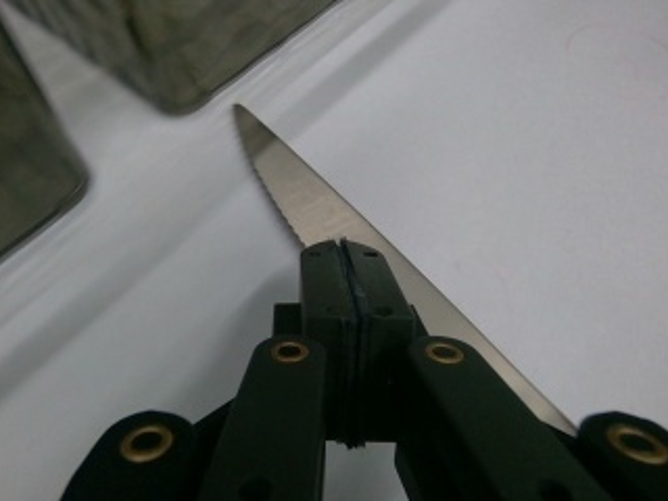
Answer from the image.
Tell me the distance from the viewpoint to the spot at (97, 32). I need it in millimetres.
127 mm.

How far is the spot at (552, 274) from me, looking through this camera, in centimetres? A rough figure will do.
12 cm.

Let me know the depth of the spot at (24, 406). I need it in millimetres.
97 mm.

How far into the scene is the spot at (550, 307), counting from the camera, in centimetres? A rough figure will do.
12 cm.

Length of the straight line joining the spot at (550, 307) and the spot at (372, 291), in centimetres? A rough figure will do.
6 cm.

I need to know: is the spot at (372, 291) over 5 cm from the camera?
Yep.

